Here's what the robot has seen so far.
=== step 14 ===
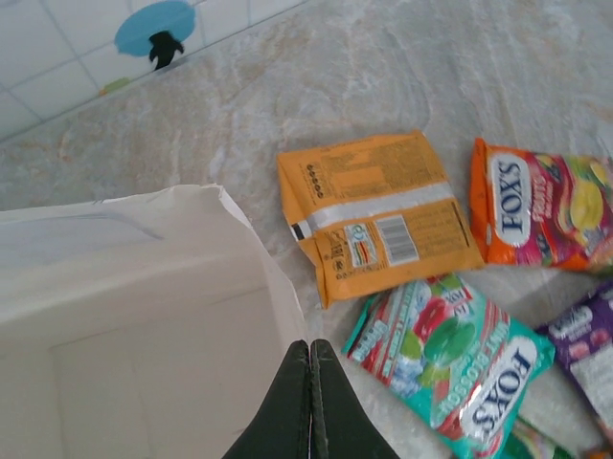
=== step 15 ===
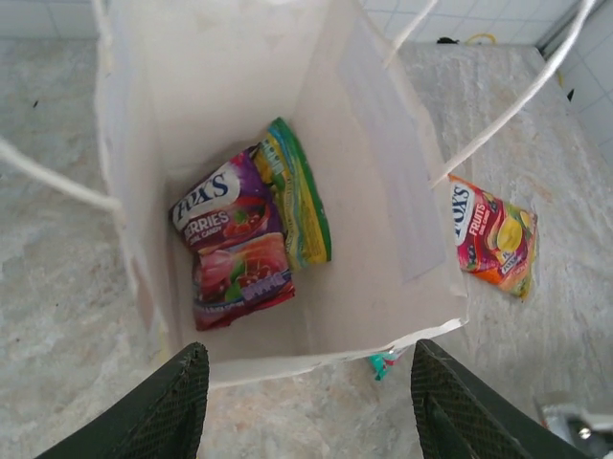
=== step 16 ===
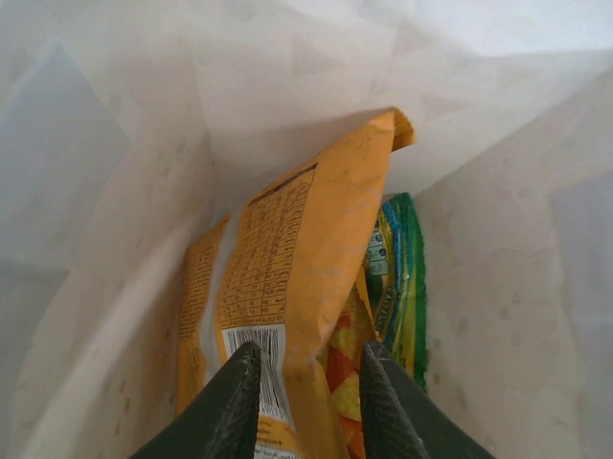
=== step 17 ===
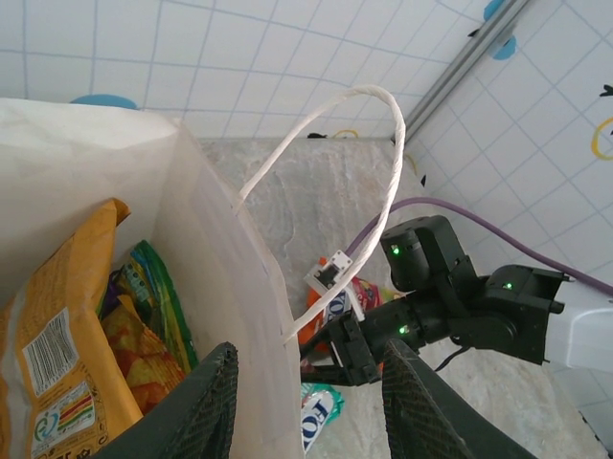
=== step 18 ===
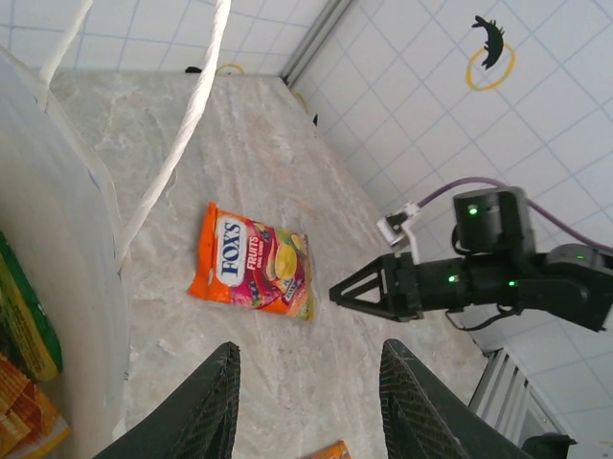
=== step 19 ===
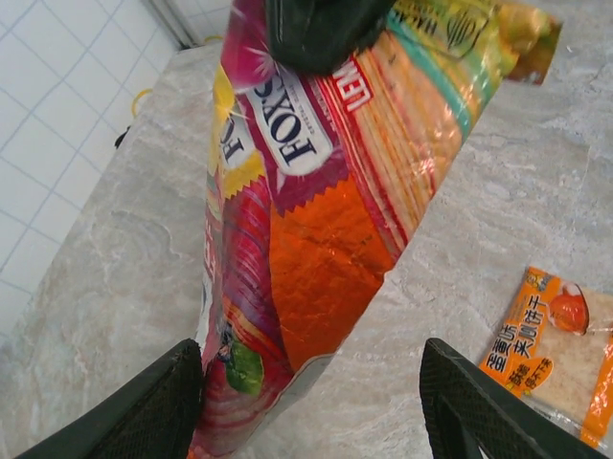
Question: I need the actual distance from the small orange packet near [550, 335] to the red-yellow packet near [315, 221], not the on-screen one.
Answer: Approx. 10.2 in

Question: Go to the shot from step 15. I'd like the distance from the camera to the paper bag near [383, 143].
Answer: Approx. 8.7 in

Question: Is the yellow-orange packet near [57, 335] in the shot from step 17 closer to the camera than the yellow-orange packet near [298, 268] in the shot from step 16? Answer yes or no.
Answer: No

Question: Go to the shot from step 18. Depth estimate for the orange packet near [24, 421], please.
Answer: Approx. 7.2 in

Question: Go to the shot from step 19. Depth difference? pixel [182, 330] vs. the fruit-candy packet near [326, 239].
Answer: Approx. 12.4 in

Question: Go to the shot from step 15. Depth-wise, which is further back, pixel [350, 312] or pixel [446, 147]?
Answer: Pixel [446, 147]

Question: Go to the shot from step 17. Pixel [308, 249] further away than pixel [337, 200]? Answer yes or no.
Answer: No

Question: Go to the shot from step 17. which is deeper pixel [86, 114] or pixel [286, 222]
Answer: Pixel [286, 222]

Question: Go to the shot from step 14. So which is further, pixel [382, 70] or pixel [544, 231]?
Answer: Pixel [382, 70]

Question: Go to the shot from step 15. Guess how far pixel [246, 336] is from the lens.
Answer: Approx. 14.9 in

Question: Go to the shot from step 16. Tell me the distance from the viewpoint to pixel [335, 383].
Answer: Approx. 6.8 in

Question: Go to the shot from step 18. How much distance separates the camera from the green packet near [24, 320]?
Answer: Approx. 8.3 in

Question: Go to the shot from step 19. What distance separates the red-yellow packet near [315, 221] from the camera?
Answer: Approx. 2.8 in

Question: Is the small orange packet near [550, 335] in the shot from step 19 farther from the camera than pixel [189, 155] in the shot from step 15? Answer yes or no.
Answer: No

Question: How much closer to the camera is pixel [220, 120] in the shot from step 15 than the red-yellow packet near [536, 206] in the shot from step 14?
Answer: 2.3 in

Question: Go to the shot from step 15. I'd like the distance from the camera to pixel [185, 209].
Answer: Approx. 14.1 in

